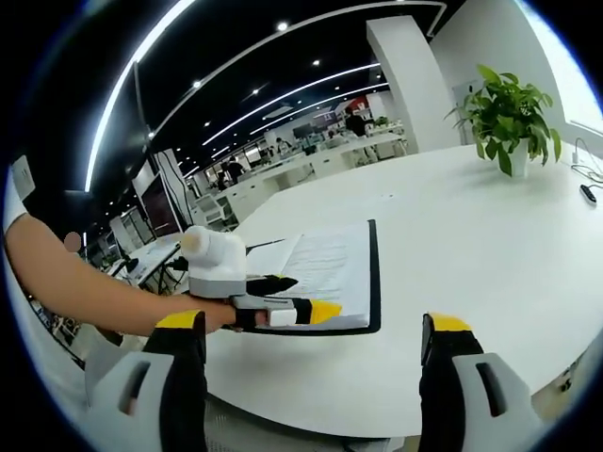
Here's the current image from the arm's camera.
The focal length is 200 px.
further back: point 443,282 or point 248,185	point 248,185
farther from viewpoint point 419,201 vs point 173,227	point 173,227
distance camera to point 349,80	499 cm
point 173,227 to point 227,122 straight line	539 cm
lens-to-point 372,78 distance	486 cm
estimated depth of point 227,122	467 cm
